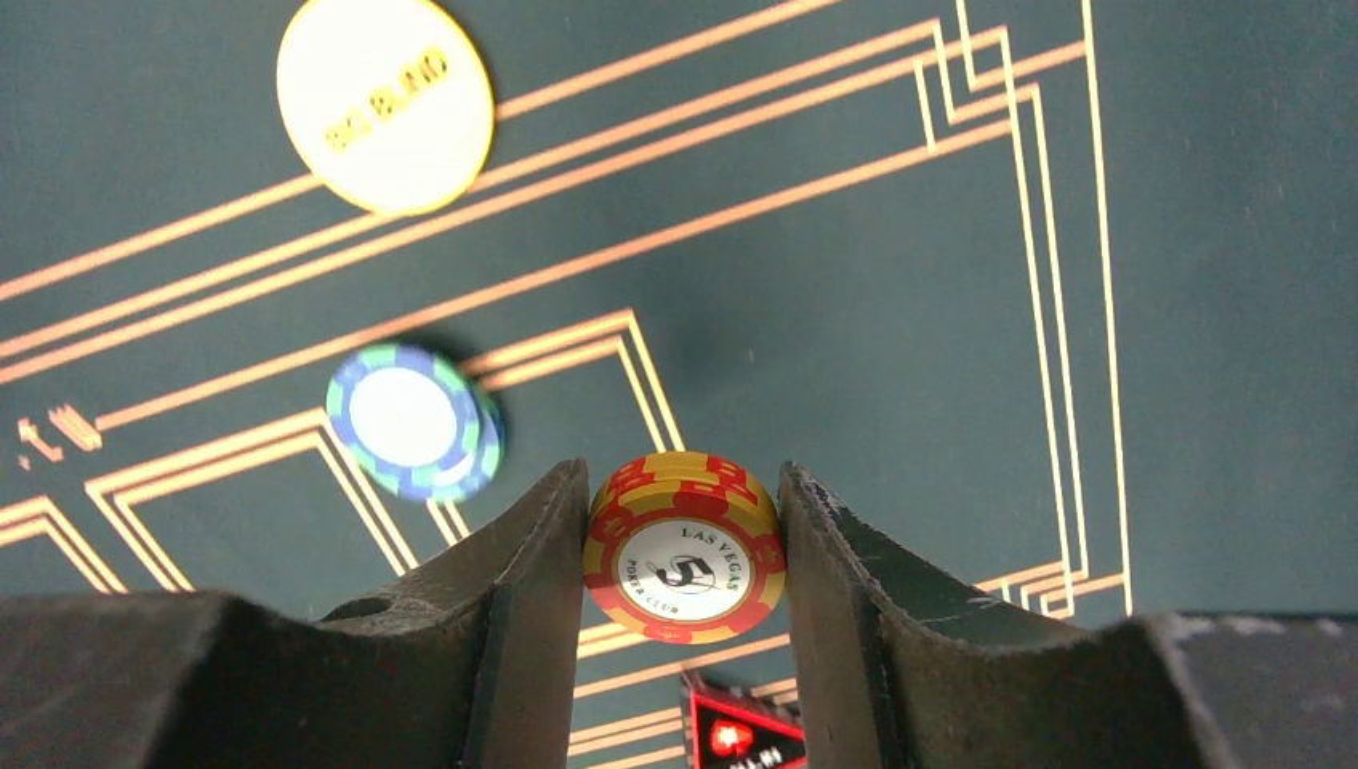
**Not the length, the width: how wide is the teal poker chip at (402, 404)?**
Somewhere near 1.7 inches.

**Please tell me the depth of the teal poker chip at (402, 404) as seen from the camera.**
7.1 inches.

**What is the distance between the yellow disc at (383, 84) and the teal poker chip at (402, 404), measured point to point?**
Somewhere around 3.0 inches.

